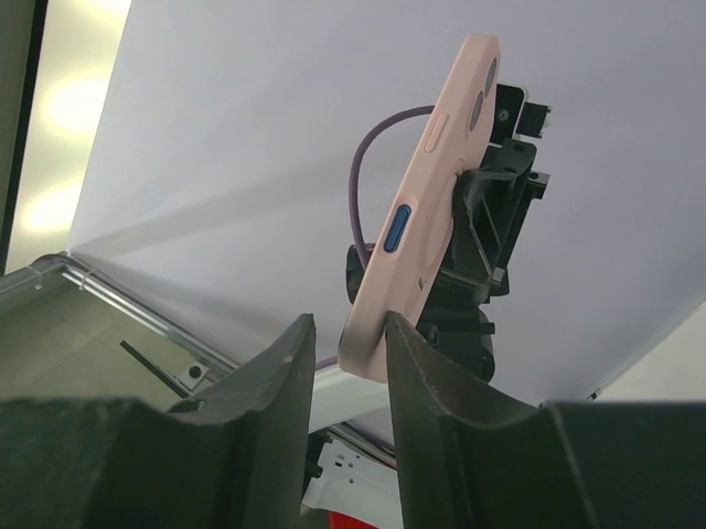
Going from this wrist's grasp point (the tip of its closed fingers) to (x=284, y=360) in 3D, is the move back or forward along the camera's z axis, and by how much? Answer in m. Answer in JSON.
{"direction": "back", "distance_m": 0.051}

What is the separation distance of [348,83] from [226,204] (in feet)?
0.942

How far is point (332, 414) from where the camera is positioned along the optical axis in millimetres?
414

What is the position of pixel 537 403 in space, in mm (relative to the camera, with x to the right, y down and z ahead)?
(334, 257, 765)

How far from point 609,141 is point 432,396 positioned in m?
0.629

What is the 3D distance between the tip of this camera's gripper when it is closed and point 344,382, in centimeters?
26.2

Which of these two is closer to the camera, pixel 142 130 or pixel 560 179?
pixel 560 179

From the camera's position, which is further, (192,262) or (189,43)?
(192,262)

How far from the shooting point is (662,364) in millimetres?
559

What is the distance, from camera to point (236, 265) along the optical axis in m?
0.779

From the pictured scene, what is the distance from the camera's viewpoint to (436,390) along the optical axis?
0.080 m

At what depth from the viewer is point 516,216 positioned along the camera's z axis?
10.47 inches

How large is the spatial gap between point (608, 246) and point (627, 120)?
178 millimetres

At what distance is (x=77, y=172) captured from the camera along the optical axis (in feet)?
5.919

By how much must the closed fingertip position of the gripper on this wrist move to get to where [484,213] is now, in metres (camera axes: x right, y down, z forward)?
(0.072, -0.043, 0.080)

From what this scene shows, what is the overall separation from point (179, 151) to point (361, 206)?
0.317m

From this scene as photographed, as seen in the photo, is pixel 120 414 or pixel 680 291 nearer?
pixel 120 414

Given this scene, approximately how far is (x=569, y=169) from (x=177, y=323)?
0.754 meters

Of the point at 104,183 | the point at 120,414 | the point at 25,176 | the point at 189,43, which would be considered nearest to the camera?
the point at 120,414

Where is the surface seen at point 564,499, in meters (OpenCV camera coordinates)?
(0.014, 0.016, 0.029)

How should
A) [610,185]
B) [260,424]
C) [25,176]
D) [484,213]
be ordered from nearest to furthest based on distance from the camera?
[260,424]
[484,213]
[610,185]
[25,176]

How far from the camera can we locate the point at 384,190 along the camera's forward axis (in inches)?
26.23

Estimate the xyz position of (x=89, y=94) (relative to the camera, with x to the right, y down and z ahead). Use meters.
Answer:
(-1.004, -0.638, 1.638)

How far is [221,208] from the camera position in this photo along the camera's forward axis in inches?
29.13

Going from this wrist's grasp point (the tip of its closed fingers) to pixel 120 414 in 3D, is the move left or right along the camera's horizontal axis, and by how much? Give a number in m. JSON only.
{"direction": "left", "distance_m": 0.017}

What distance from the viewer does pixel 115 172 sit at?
756 mm

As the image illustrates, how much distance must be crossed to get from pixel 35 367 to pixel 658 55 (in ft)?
10.600
